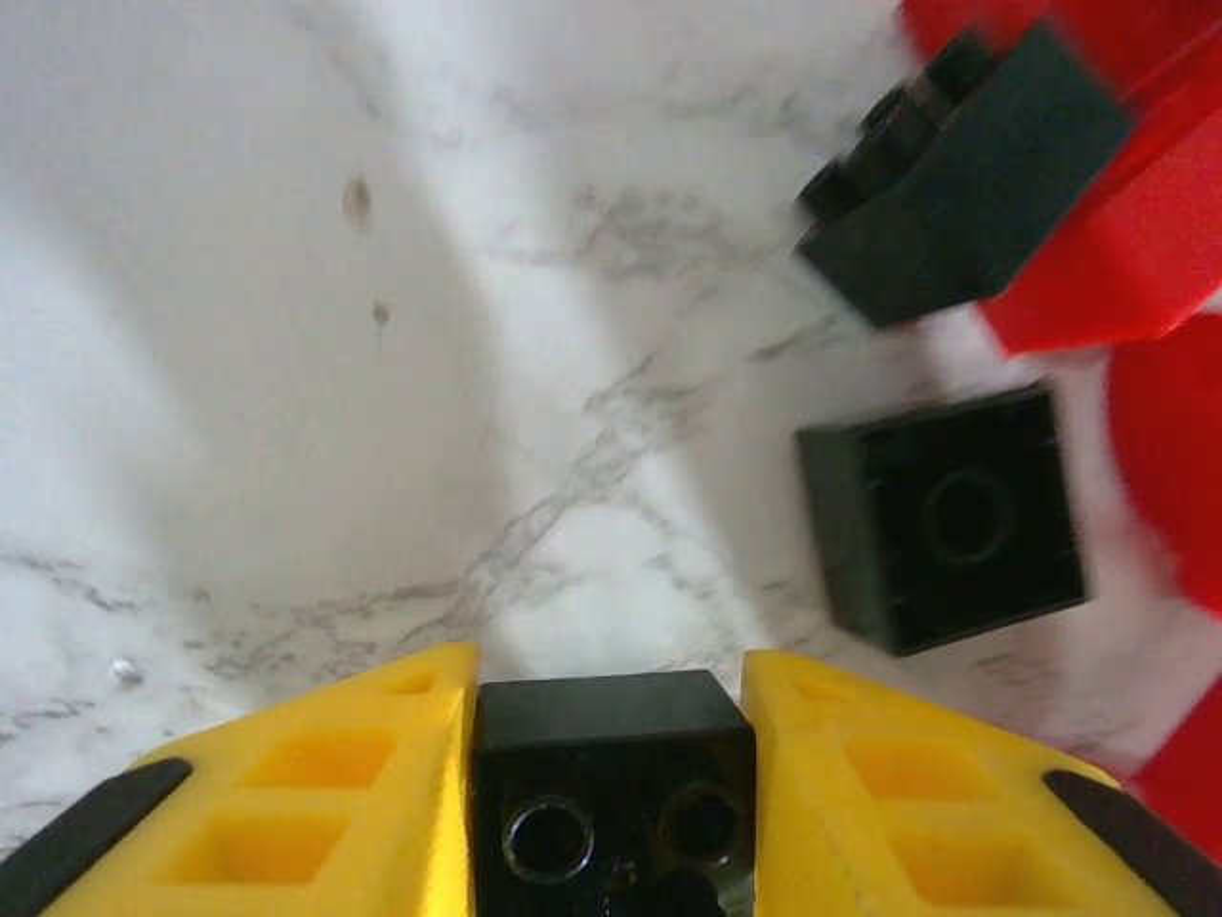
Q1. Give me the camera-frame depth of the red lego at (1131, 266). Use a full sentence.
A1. From the viewpoint of this photo, the red lego at (1131, 266) is 9.5 centimetres away.

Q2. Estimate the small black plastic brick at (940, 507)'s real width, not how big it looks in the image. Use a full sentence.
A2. The real width of the small black plastic brick at (940, 507) is roughly 3.4 centimetres.

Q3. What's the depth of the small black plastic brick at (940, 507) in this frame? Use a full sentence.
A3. The distance from the camera to the small black plastic brick at (940, 507) is 10.2 centimetres.

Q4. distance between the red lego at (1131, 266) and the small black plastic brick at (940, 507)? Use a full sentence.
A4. Between the red lego at (1131, 266) and the small black plastic brick at (940, 507), the distance is 3.9 centimetres.

